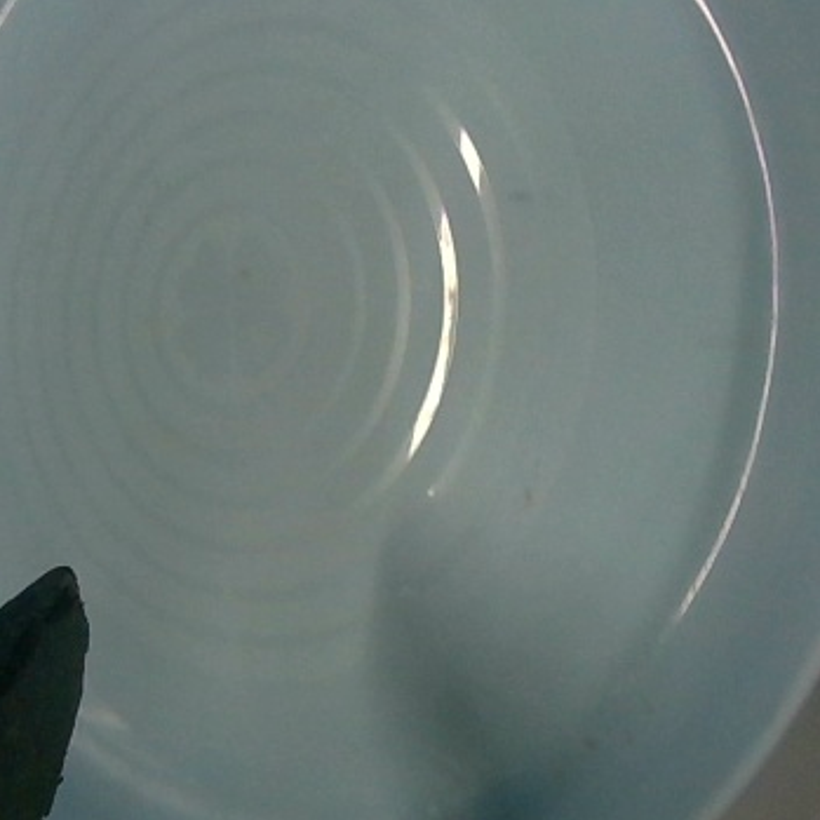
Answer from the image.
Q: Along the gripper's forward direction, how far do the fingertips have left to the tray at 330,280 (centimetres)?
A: 4.5 cm along the approach axis.
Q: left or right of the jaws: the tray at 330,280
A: From what I can see, left.
